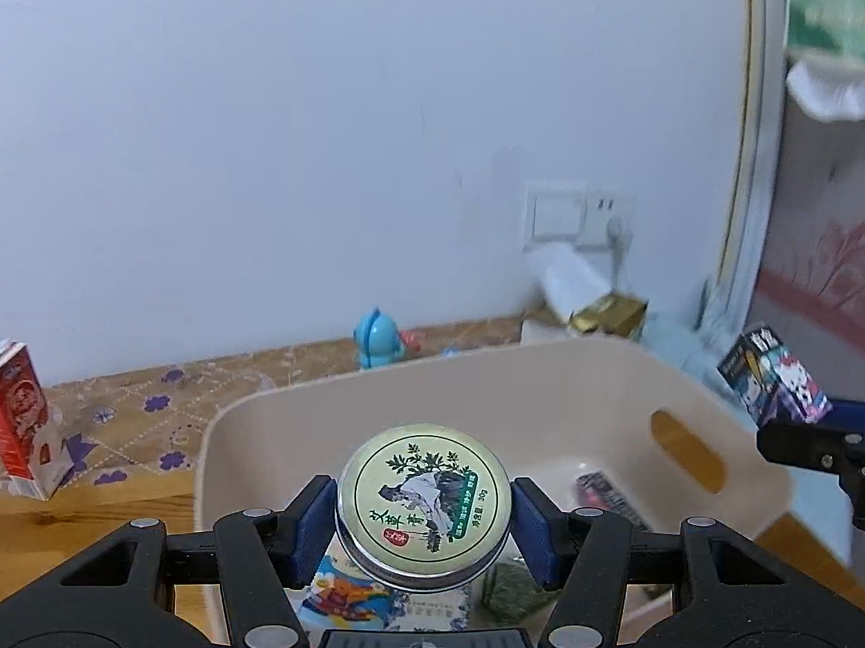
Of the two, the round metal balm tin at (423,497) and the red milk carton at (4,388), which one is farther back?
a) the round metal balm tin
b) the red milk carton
b) the red milk carton
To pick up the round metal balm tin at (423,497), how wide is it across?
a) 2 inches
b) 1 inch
a) 2 inches
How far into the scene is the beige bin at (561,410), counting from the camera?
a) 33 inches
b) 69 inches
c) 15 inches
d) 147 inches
c) 15 inches
